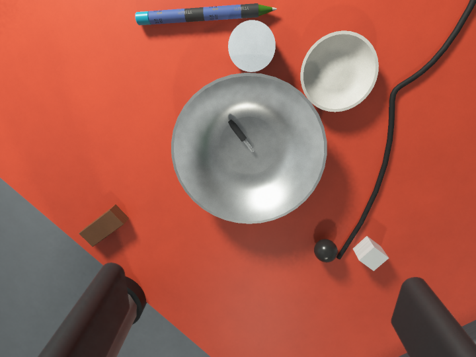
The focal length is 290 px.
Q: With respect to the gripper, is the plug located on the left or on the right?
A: left
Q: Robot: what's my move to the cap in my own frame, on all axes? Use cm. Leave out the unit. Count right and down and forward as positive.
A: [-0.3, -9.2, +23.6]
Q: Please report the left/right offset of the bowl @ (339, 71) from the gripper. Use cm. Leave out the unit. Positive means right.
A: +9.3
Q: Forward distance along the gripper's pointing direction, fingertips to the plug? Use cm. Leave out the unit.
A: 25.2
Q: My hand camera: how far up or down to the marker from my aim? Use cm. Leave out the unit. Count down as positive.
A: -12.2
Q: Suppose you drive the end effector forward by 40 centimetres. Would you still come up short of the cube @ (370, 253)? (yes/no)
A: no
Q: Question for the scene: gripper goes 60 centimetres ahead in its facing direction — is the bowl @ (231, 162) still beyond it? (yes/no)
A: no
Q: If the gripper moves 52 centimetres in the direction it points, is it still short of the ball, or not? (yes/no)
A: no
